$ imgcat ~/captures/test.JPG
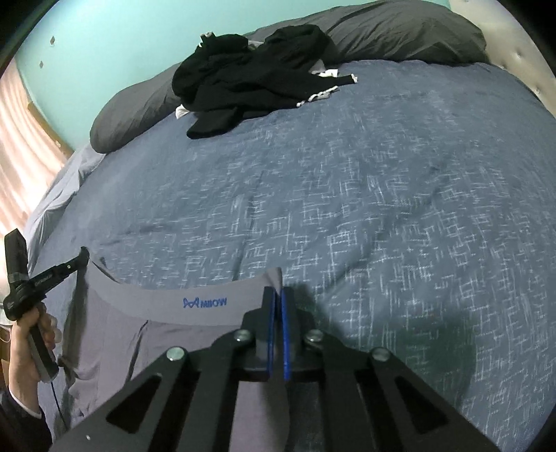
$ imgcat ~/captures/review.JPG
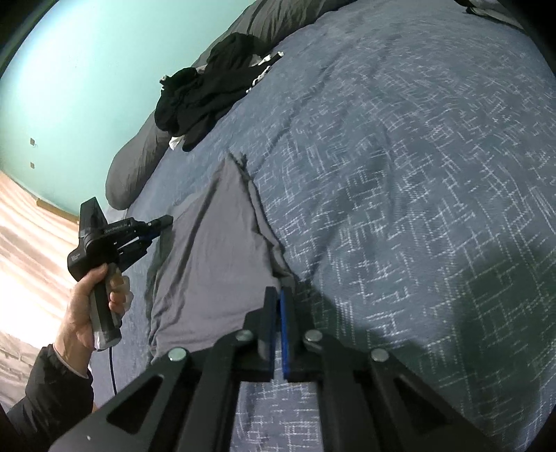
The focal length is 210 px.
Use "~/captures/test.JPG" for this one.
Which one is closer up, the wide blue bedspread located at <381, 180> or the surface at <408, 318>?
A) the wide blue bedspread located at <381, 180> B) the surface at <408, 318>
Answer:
B
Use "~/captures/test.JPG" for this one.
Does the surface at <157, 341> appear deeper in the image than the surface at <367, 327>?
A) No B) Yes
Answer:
B
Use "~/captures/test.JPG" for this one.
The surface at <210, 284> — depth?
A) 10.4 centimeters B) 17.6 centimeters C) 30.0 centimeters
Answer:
B
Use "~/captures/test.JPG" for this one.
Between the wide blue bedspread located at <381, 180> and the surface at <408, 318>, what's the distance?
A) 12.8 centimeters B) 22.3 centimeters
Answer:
A
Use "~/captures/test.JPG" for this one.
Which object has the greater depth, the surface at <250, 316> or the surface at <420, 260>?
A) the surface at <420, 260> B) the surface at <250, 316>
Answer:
A
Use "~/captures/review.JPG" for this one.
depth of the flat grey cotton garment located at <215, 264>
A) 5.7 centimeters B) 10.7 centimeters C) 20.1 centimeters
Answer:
C
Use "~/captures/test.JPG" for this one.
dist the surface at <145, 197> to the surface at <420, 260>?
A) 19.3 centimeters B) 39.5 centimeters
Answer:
B
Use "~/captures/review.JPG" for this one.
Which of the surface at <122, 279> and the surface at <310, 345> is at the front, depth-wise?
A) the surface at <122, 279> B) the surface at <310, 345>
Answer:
B
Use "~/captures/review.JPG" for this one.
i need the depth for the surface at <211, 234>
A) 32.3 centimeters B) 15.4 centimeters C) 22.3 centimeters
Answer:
C
